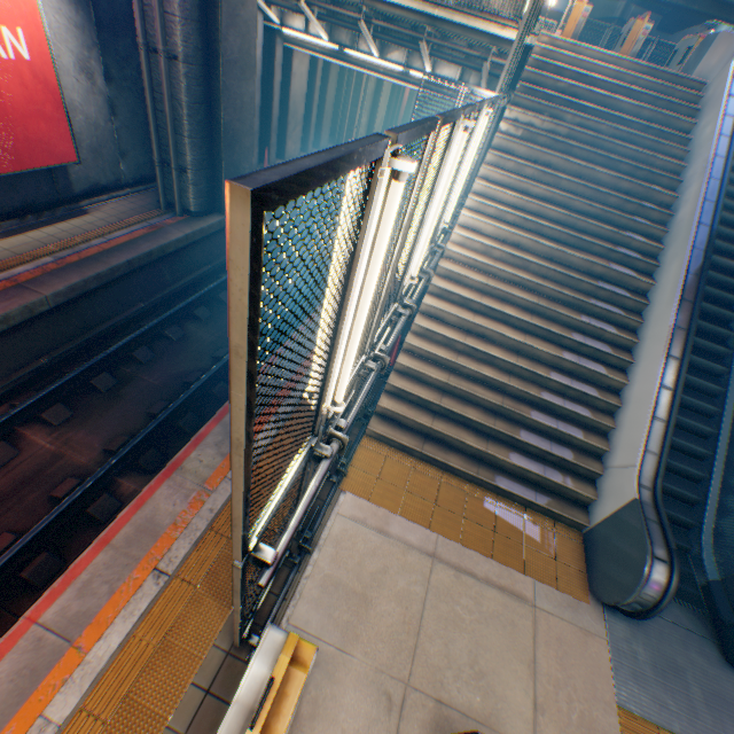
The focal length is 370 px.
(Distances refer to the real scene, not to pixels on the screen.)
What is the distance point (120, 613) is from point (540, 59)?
1291 centimetres

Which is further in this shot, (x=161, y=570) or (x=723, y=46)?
(x=723, y=46)

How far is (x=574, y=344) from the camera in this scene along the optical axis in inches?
272

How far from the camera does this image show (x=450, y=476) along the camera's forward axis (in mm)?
6352

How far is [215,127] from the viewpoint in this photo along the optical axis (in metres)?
10.2

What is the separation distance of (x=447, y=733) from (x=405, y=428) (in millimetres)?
3891

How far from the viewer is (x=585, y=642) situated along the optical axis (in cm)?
492

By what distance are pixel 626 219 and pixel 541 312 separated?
111 inches

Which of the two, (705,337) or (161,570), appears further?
(705,337)

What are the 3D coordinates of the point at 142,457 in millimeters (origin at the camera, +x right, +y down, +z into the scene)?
(-3962, 1591, 6484)

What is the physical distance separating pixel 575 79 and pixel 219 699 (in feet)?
42.6

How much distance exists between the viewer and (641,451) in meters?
5.64

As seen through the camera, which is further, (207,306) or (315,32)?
(315,32)

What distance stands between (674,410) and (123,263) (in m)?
11.5

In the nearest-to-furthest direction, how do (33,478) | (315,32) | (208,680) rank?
(208,680) < (33,478) < (315,32)

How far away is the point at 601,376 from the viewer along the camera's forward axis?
6.72 meters

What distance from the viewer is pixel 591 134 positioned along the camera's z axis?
8.02 meters

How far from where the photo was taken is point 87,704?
3498 millimetres

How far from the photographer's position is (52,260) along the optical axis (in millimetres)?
8102

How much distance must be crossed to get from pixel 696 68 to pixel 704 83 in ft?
4.76

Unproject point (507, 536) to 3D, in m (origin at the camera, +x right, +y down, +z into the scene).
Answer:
(2.22, 2.67, 5.79)

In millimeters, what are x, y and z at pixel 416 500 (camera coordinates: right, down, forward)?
(798, 2137, 5871)

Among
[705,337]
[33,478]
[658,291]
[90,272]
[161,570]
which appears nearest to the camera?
[161,570]
